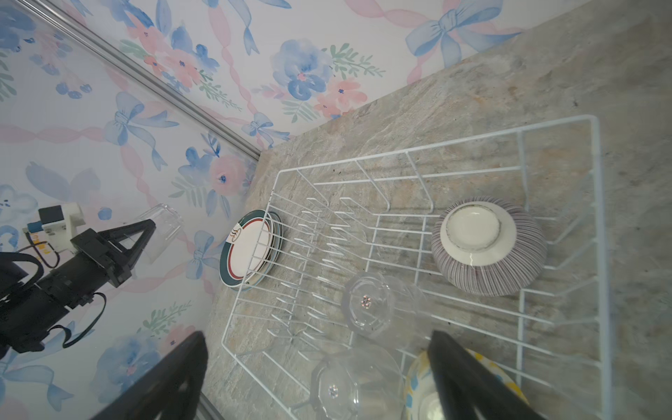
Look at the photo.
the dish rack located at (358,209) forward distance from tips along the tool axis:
0.362 metres.
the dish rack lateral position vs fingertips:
Right 0.086 metres.
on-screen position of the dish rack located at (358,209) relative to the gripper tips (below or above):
Above.
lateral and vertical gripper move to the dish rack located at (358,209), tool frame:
Right 0.086 metres / down 0.125 metres.
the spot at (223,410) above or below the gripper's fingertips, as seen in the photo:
Below.
